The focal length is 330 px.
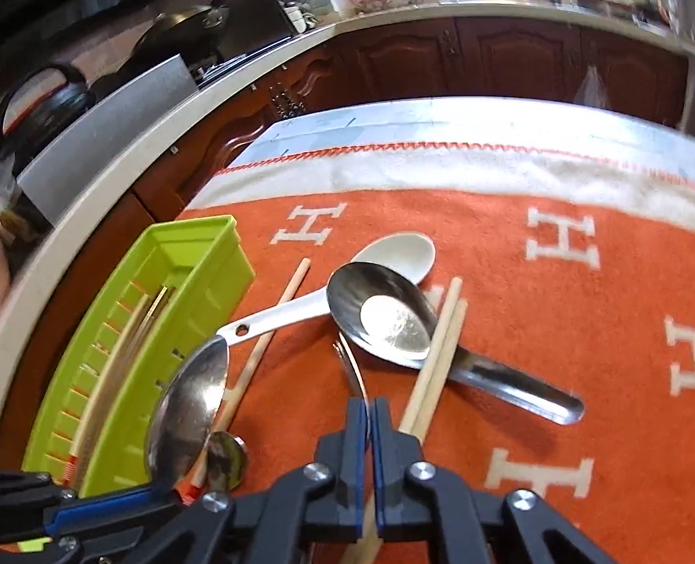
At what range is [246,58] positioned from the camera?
0.573 metres

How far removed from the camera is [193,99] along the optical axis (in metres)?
0.405

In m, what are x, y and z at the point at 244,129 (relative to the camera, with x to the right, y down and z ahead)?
(-0.195, -0.291, 0.546)

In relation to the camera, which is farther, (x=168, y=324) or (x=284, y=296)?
(x=284, y=296)

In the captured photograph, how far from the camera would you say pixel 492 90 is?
786 millimetres

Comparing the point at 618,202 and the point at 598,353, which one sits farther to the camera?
the point at 618,202

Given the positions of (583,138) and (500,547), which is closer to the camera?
(500,547)

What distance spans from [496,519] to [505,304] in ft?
0.365

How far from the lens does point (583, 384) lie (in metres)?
0.109

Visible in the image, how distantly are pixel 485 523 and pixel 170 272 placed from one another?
285 mm

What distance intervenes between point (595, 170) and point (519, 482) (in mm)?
234

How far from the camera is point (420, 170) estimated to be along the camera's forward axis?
243 millimetres

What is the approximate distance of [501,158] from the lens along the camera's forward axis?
0.227 m

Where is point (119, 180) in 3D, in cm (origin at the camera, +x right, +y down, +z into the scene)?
(-28.3, -13.5, 32.0)

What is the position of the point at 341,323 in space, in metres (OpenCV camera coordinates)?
(-0.003, 0.018, 0.145)

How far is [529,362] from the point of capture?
125 mm

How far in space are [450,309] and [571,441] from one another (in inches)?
3.23

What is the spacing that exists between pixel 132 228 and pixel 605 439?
501mm

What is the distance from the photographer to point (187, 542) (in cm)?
4.7

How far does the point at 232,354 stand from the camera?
181 millimetres

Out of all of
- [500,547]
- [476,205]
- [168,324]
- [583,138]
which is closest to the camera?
[500,547]

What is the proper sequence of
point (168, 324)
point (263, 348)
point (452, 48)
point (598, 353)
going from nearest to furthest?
1. point (598, 353)
2. point (168, 324)
3. point (263, 348)
4. point (452, 48)

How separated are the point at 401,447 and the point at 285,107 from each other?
0.722 m
